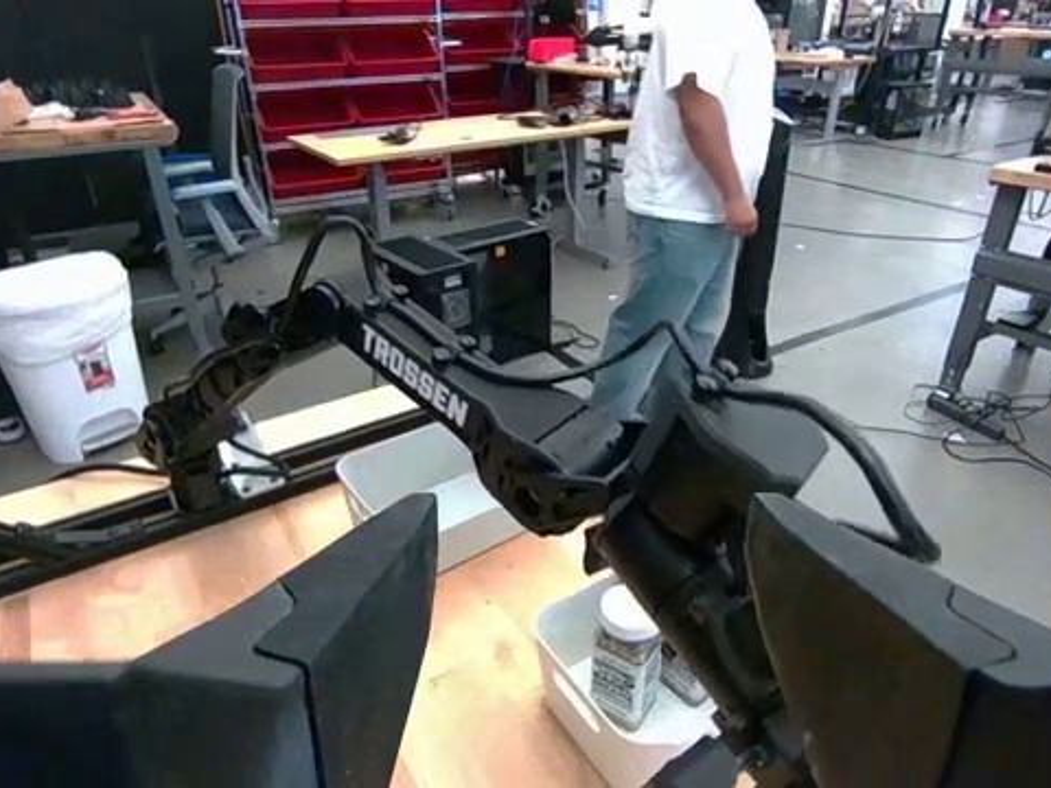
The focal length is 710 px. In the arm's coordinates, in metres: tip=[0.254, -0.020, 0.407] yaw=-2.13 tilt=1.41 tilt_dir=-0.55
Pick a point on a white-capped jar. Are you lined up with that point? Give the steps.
White-capped jar: pixel (625, 659)
Where the gripper would land, going straight down: below the image
Gap right in the image: about 0.030 m
Gap up in the image: about 0.263 m
Image right, in the arm's axes = (cos(yaw), sin(yaw)) = (cos(-2.13), sin(-2.13)) = (-0.531, -0.848)
Image up, in the arm's axes = (-sin(yaw), cos(yaw)) = (0.848, -0.531)
Move = gap right * image right + gap up * image up = 0.030 * (-0.531, -0.848) + 0.263 * (0.848, -0.531) = (0.207, -0.165) m
Goal = tip + move = (0.254, -0.020) + (0.207, -0.165) = (0.461, -0.185) m
Length of the move = sqrt(0.207^2 + (-0.165)^2) = 0.265 m
Lined up (within 0.02 m)? 0.265 >= 0.02, so no
